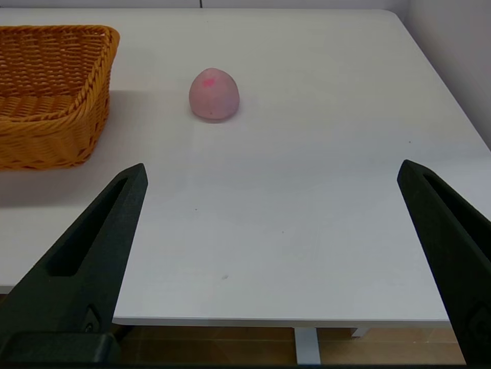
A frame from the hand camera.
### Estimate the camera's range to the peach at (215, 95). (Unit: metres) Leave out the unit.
0.382

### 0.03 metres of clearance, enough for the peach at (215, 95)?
nope

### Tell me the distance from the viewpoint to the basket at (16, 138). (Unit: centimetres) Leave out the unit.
30.7

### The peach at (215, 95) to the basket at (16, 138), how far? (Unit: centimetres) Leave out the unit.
20.4

